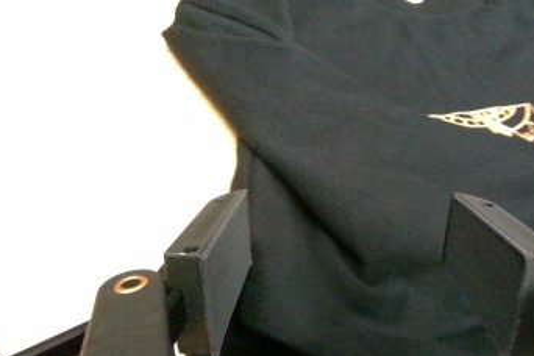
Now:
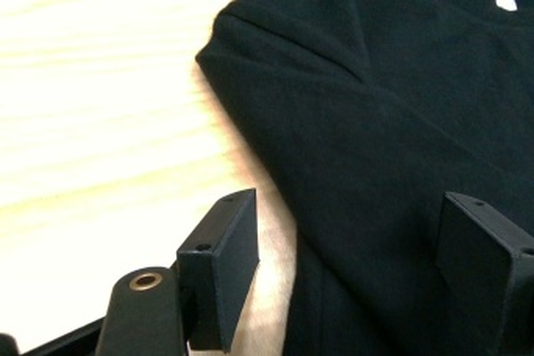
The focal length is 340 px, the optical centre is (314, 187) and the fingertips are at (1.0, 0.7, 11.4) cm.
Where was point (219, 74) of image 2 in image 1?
[178, 42]
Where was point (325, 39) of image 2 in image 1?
[258, 18]
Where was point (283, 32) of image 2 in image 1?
[227, 13]
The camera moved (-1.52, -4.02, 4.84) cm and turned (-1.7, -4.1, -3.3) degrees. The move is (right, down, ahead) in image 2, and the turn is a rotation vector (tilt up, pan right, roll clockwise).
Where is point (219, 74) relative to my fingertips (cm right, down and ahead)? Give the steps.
Match in image 1: (178, 42)
Lens distortion: small
Corrected for the turn = (178, 42) rotated by (1.7, 4.1, 3.3) degrees = (213, 27)
Shift in y = 27 - 74 = -47 px
Pixels from centre = 27 - 187 = -160 px
Depth = (focal length · move down - pixels from centre · move ahead) / shift = (340 · (-4.02) - (-160) · 4.84) / (-47) = (-1366.8 - (-774.4)) / (-47) = -592.4 / (-47) = 12.6 cm
Right of the camera = (x - centre x) · depth / focal length = (219 - 314) · 12.6 / 340 = -3.5 cm
Down from the camera = (y - centre y) · depth / focal length = (74 - 187) · 12.6 / 340 = -4.2 cm
From the fingertips = (right, down, depth) - fingertips = (-3.5, -4.2, 12.6) - (1.0, 0.7, 11.4) = (-4.5, -4.9, 1.2) cm
Would closing now pinch that exact spot? no
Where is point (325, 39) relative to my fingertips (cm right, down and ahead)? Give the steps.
Match in image 1: (258, 18)
Lens distortion: small
Corrected for the turn = (258, 18) rotated by (1.7, 4.1, 3.3) degrees = (292, 4)
Shift in y = 4 - 39 = -35 px
Pixels from centre = 4 - 187 = -183 px
Depth = (focal length · move down - pixels from centre · move ahead) / shift = (340 · (-4.02) - (-183) · 4.84) / (-35) = (-1366.8 - (-885.72)) / (-35) = -481.08 / (-35) = 13.7 cm
Right of the camera = (x - centre x) · depth / focal length = (325 - 314) · 13.7 / 340 = 0.4 cm
Down from the camera = (y - centre y) · depth / focal length = (39 - 187) · 13.7 / 340 = -6.0 cm
From the fingertips = (right, down, depth) - fingertips = (0.4, -6.0, 13.7) - (1.0, 0.7, 11.4) = (-0.6, -6.7, 2.3) cm
Would closing now pinch that exact spot? no
